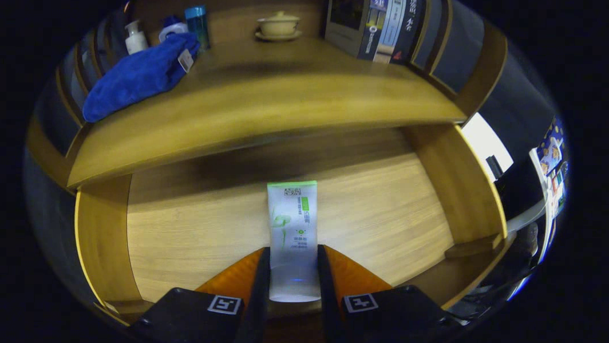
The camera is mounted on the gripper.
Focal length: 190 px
**In this picture, how far from the camera is the countertop seen at (267, 107)?**
approx. 14.7 centimetres

**In this picture, how far from the camera is point (230, 91)?**
approx. 15.8 centimetres

**In this picture, how far from the camera is the saucer seen at (279, 38)?**
approx. 26.0 centimetres

**In this picture, how far from the camera is point (418, 236)?**
approx. 22.6 centimetres

**In this picture, how far from the camera is point (275, 40)?**
approx. 26.5 centimetres

**In this picture, how far from the camera is point (339, 174)?**
approx. 26.4 centimetres

**point (418, 228) further than 10 centimetres from cam**
yep

**what's the real distance point (395, 200) to the countertop seen at (267, 107)**
approx. 22.3 centimetres

